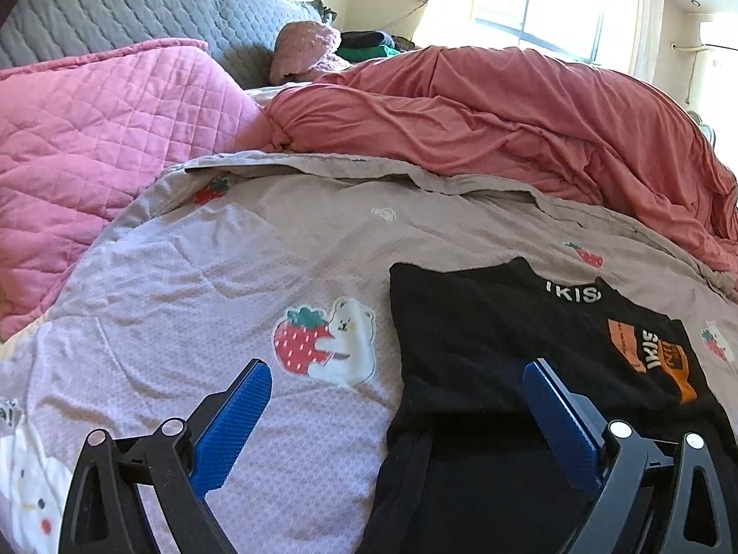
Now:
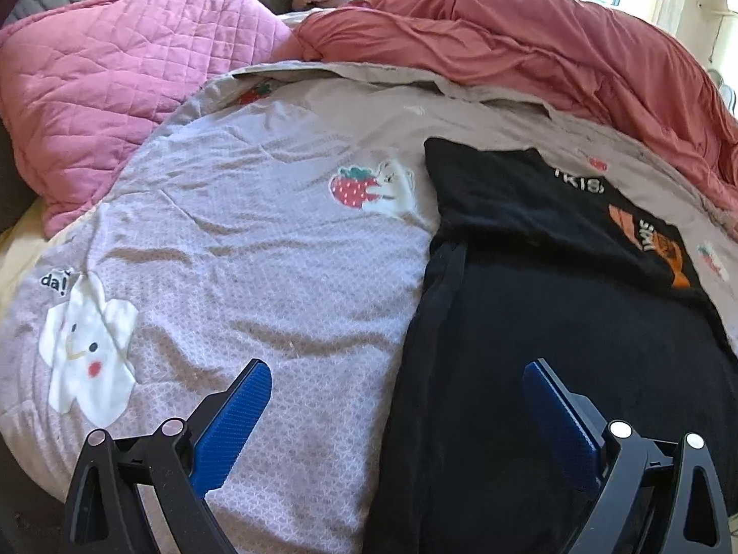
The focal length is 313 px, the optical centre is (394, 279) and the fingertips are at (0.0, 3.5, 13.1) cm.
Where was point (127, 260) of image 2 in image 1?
[62, 412]
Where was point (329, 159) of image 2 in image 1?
[275, 295]
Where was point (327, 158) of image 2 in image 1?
[274, 294]
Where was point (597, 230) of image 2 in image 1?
[597, 371]
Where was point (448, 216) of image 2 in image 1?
[412, 392]
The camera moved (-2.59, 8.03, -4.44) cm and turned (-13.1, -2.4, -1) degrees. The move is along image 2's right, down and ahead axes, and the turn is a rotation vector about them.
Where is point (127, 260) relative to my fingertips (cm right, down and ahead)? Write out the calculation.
Same point in image 1: (62, 412)
Lens distortion: too large to triangulate
Depth by eye ~ 18.2 cm
Right of the camera ~ -21.5 cm
Down from the camera ~ -1.5 cm
From the fingertips = (right, down, depth) - fingertips = (-21.5, -1.5, 18.2) - (0.0, 3.5, 13.1) = (-21.5, -5.0, 5.1) cm
Is that point where the fingertips would close? no
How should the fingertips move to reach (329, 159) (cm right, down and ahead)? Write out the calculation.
Same point in image 1: (275, 295)
Lens distortion: too large to triangulate
Depth by eye ~ 31.5 cm
Right of the camera ~ -7.1 cm
Down from the camera ~ -12.9 cm
From the fingertips = (right, down, depth) - fingertips = (-7.1, -12.9, 31.5) - (0.0, 3.5, 13.1) = (-7.1, -16.4, 18.4) cm
Is that point where the fingertips would close? no
